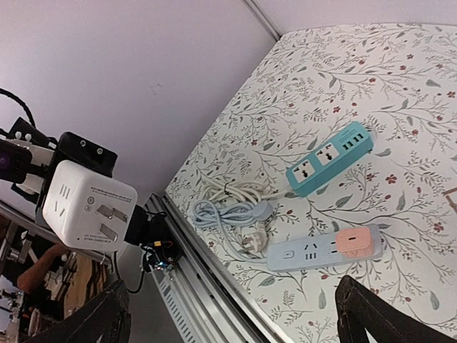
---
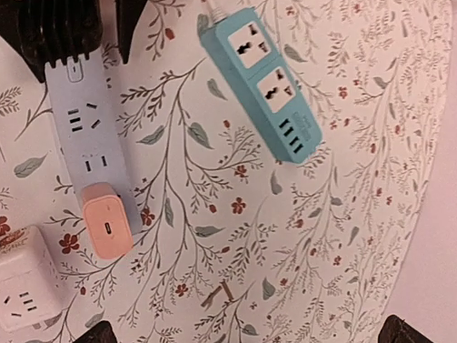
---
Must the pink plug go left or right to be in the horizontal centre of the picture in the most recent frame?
right
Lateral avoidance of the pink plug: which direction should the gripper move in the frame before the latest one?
left
